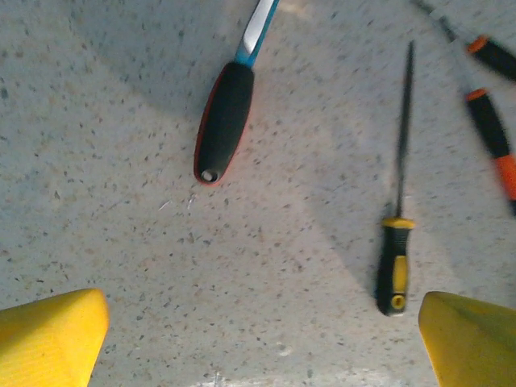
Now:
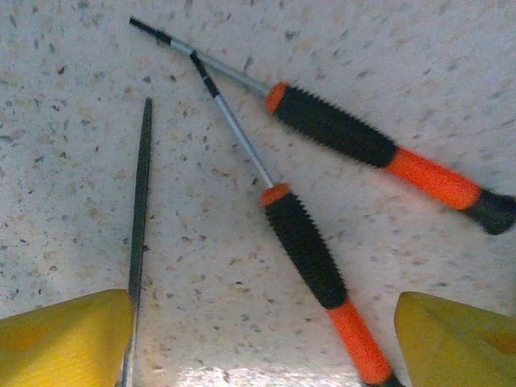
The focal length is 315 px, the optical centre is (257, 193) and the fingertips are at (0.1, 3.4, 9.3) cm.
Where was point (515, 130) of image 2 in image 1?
out of view
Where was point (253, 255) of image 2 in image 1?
[458, 131]
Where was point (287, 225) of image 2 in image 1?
[480, 112]
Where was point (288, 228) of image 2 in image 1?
[480, 114]
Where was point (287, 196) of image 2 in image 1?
[483, 95]
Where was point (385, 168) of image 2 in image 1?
out of view
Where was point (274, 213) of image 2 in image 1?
[473, 105]
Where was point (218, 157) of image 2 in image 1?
[443, 75]
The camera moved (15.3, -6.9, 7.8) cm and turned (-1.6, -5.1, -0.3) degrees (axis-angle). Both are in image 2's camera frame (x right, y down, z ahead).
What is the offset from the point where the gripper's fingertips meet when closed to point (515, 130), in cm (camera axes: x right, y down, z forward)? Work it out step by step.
Match in image 1: out of view, so can't triangulate
Depth: about 11.9 cm
Right of the camera: about 9.9 cm
Down from the camera: about -2.4 cm
Offset = (right, down, depth) - fingertips = (9.9, -2.4, 11.9) - (0.1, 3.4, 9.3) = (9.8, -5.8, 2.6) cm
Between the fingers? no
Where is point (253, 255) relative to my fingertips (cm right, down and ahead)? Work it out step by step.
Match in image 1: (458, 131)
Lens distortion: small
Without the rotation = (458, 131) rotated by (1.6, 5.1, 0.3) degrees = (502, 119)
Disparity in x = 502 - 253 = 249 px
Pixels from centre = 502 - 257 = 245 px
Depth = (focal length * move right - pixels from centre * move ahead) / disparity = (315 * 15.3 - 245 * 7.8) / 249 = (4819.5 - 1911) / 249 = 2908.5 / 249 = 11.7 cm
Right of the camera = (x - centre x) * depth / focal length = (253 - 257) * 11.7 / 315 = -0.1 cm
Down from the camera = (y - centre y) * depth / focal length = (255 - 193) * 11.7 / 315 = 2.3 cm
Offset = (right, down, depth) - fingertips = (-0.1, 2.3, 11.7) - (0.1, 3.4, 9.3) = (-0.2, -1.1, 2.4) cm
Between the fingers? no
